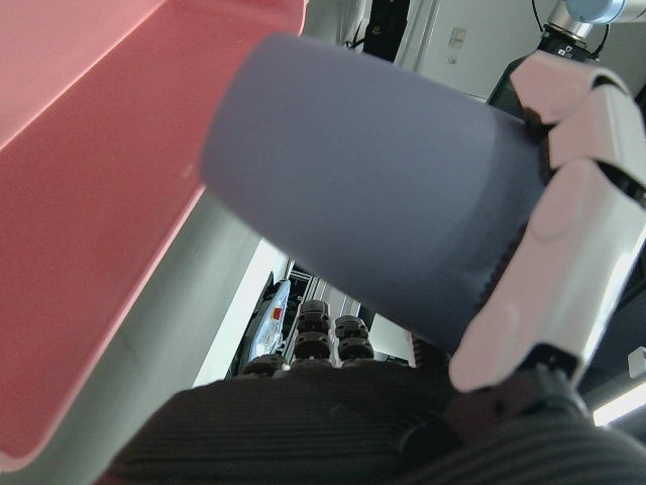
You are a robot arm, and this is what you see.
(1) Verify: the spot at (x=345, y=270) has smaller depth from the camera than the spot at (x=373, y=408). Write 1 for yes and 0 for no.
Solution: 0
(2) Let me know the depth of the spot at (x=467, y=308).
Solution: 10.6 cm
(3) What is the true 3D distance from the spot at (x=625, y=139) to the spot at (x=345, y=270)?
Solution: 6.2 cm
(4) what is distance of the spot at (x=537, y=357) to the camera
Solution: 6.9 cm
